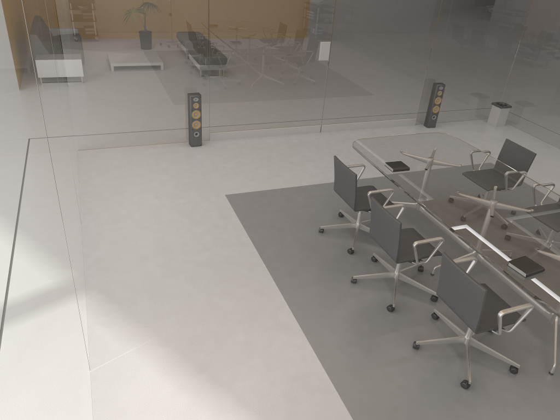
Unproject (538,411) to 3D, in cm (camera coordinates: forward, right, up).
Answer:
(319, 171, -133)

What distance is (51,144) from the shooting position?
2.55m

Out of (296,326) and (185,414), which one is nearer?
(185,414)

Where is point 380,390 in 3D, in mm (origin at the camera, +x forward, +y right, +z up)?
(3252, 673, -1212)

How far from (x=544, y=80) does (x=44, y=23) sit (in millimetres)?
7167

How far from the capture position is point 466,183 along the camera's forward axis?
4457 millimetres

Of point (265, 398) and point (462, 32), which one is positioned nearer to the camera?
point (265, 398)

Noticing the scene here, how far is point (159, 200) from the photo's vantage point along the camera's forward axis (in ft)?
17.2

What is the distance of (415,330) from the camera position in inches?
149

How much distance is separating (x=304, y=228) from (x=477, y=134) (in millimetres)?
4241

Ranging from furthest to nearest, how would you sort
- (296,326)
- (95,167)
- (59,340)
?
(95,167) → (296,326) → (59,340)

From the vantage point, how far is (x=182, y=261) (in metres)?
4.33

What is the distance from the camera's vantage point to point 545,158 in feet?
23.1

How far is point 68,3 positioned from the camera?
5357mm

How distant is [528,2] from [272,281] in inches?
254

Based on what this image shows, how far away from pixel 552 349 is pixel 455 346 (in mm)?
753

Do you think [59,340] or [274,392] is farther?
[274,392]

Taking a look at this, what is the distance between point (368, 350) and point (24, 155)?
109 inches

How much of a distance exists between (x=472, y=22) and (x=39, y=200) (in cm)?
733

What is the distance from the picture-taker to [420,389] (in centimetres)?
329

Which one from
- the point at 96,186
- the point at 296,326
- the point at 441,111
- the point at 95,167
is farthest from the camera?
the point at 441,111

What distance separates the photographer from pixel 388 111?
7.61 metres

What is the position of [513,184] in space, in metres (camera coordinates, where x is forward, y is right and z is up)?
(4.51, 2.17, 0.24)
